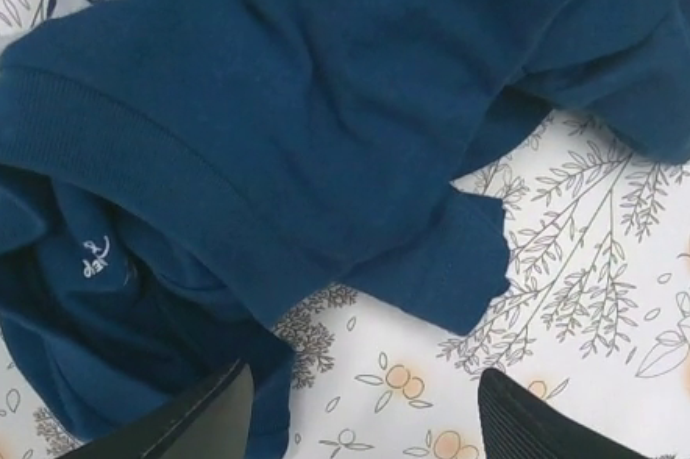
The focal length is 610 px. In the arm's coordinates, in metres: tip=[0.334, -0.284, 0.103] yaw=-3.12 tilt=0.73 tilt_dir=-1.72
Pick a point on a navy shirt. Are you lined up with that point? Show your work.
Navy shirt: pixel (300, 128)
Where the gripper would land if it went straight down: (329, 317)
Gap right in the image ≈ -0.012 m
Gap up in the image ≈ 0.061 m
Image right, in the arm's axes = (cos(yaw), sin(yaw)) = (cos(-3.12), sin(-3.12)) = (-1.000, -0.022)
Image up, in the arm's axes = (-sin(yaw), cos(yaw)) = (0.022, -1.000)
Move = gap right × image right + gap up × image up = -0.012 × (-1.000, -0.022) + 0.061 × (0.022, -1.000) = (0.013, -0.061) m
New position = tip + move = (0.334, -0.284) + (0.013, -0.061) = (0.347, -0.345) m
Distance to move = √(0.013² + (-0.061)²) = 0.062 m
Lined up (within 0.02 m)? 0.062 ≥ 0.02, so no
